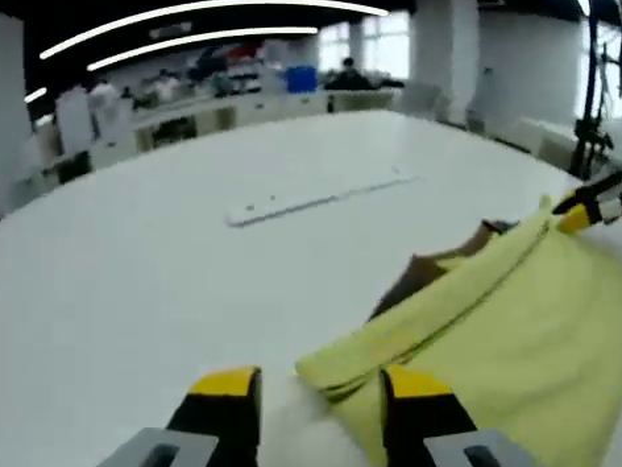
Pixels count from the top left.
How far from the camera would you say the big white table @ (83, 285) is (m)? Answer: about 0.220 m
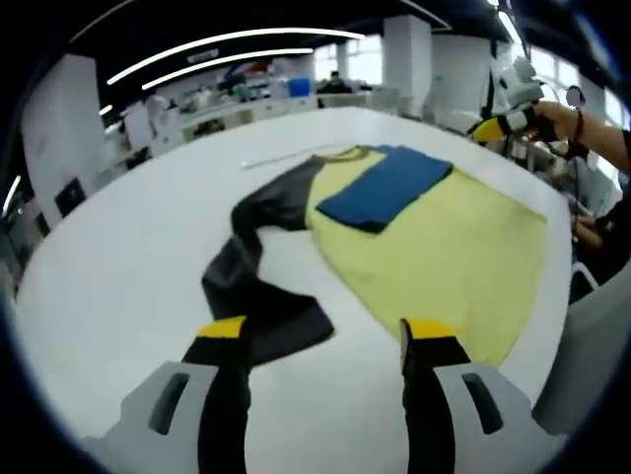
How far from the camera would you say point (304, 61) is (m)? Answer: about 4.701 m
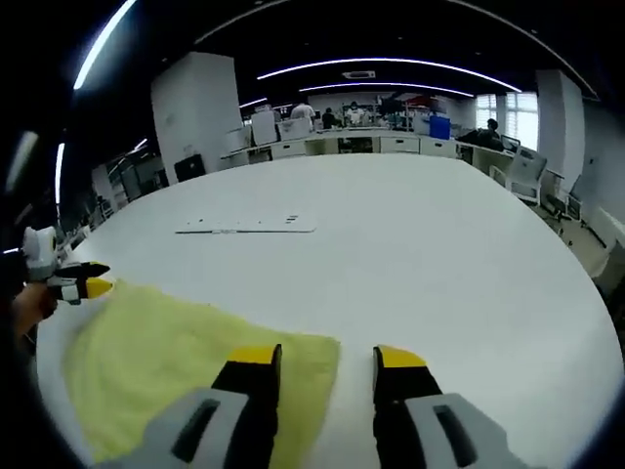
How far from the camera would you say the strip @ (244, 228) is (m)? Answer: about 0.298 m
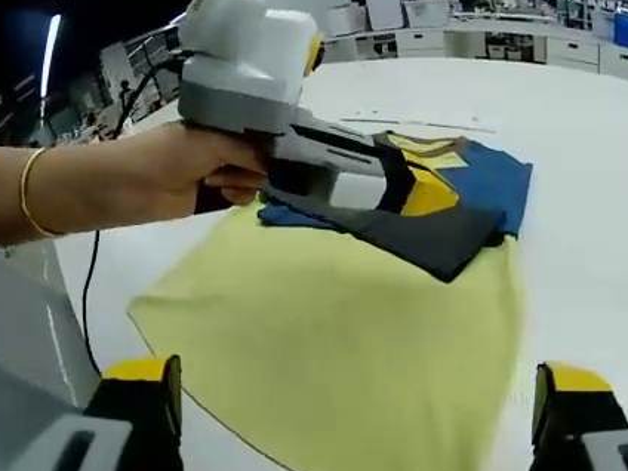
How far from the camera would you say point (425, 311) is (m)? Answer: about 0.221 m
